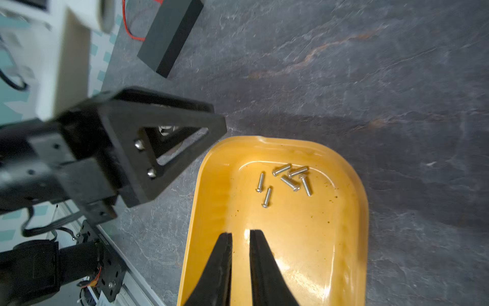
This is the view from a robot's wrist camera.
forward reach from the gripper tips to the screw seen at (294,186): 10.5 centimetres
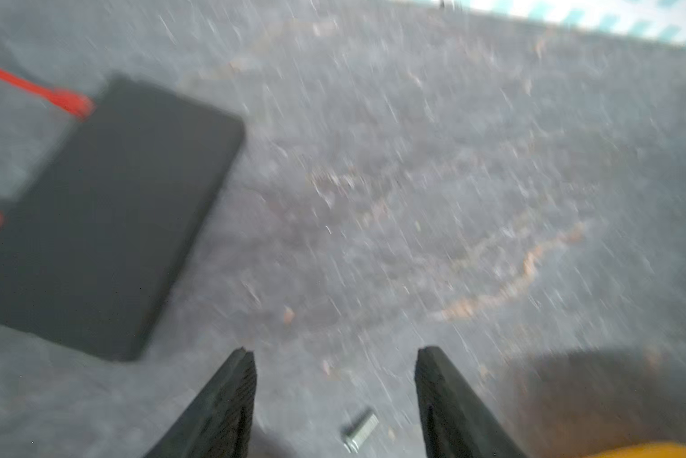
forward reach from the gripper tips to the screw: 4.0 centimetres
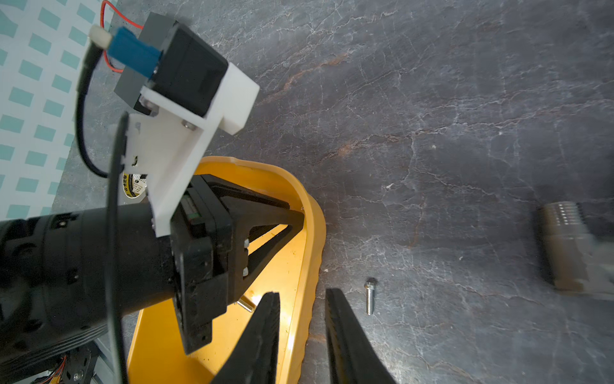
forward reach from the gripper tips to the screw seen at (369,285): 6.8 centimetres
